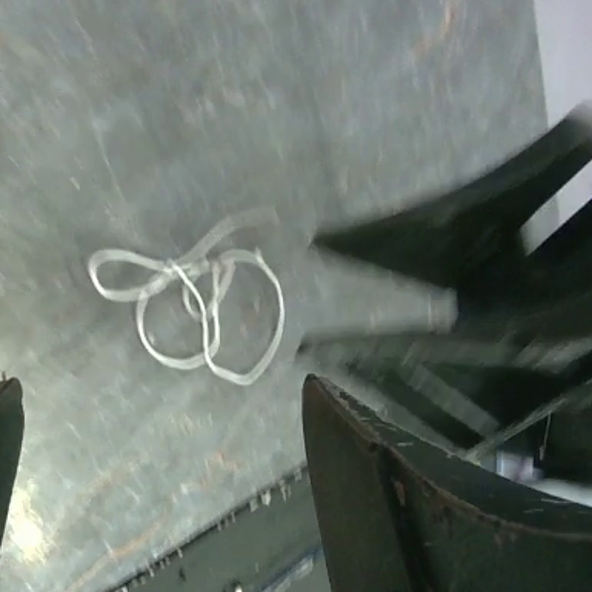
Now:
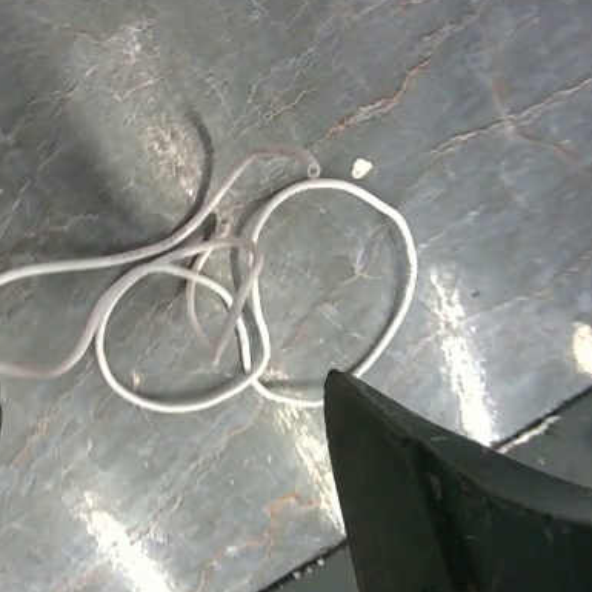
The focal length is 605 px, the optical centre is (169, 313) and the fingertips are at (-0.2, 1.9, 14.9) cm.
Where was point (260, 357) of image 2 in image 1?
[213, 346]
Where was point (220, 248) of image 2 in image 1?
[204, 274]
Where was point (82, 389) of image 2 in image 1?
[124, 335]
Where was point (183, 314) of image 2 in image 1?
[180, 306]
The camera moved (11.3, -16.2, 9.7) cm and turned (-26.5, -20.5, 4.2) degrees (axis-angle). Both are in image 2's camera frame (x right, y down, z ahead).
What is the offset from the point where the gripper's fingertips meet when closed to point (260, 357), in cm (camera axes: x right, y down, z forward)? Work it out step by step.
Match in image 1: (213, 346)
Lens distortion: small
With the camera's turn undone = (213, 346) rotated by (26.5, 20.5, -4.2) degrees = (458, 22)
Shift in y = 22 − 357 = -335 px
Pixels from centre = 22 − 313 = -291 px
Depth = (focal length × move down − pixels from centre × move ahead) ÷ shift = (605 × (-16.2) − (-291) × 9.7) ÷ (-335) = (-9801 − (-2822.7)) ÷ (-335) = -6978.3 ÷ (-335) = 20.8 cm
Right of the camera = (x − centre x) × depth ÷ focal length = (260 − 169) × 20.8 ÷ 605 = 3.1 cm
Down from the camera = (y − centre y) × depth ÷ focal length = (357 − 313) × 20.8 ÷ 605 = 1.5 cm
Offset = (right, down, depth) − fingertips = (3.1, 1.5, 20.8) − (-0.2, 1.9, 14.9) = (3.3, -0.4, 5.9) cm
Between the fingers? no
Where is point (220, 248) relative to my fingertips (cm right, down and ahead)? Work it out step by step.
Match in image 1: (204, 274)
Lens distortion: small
With the camera's turn undone = (204, 274) rotated by (26.5, 20.5, -4.2) degrees = (450, -76)
Shift in y = -76 − 248 = -324 px
Pixels from centre = -76 − 313 = -389 px
Depth = (focal length × move down − pixels from centre × move ahead) ÷ shift = (605 × (-16.2) − (-389) × 9.7) ÷ (-324) = (-9801 − (-3773.3)) ÷ (-324) = -6027.7 ÷ (-324) = 18.6 cm
Right of the camera = (x − centre x) × depth ÷ focal length = (220 − 169) × 18.6 ÷ 605 = 1.6 cm
Down from the camera = (y − centre y) × depth ÷ focal length = (248 − 313) × 18.6 ÷ 605 = -2.0 cm
Offset = (right, down, depth) − fingertips = (1.6, -2.0, 18.6) − (-0.2, 1.9, 14.9) = (1.8, -3.9, 3.7) cm
Between the fingers? no
